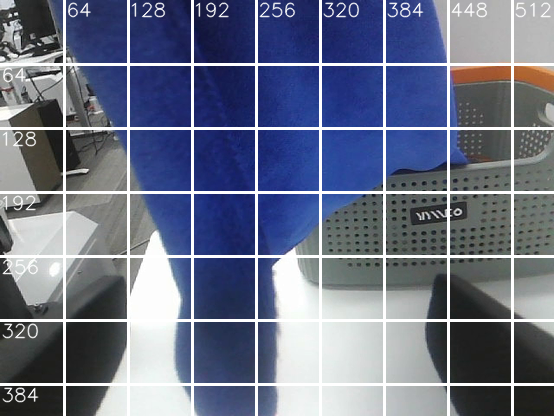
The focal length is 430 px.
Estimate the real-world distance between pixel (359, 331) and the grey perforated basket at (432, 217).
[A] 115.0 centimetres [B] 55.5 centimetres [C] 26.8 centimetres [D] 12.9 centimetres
[D]
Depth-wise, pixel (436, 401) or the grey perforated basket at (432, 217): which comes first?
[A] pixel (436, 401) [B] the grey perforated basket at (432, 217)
[A]
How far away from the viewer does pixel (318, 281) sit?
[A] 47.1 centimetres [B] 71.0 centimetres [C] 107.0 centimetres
[A]
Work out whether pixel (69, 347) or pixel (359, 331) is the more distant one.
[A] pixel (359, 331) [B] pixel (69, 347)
[A]
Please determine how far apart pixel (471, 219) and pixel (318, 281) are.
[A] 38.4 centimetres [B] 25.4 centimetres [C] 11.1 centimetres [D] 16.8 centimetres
[D]
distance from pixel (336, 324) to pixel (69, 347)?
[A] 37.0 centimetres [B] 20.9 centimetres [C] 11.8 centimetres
[A]
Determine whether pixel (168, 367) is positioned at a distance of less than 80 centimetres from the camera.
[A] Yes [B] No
[A]
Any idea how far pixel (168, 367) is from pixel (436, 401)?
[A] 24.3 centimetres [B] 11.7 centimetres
[A]
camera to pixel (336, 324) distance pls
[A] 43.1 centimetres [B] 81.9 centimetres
[A]
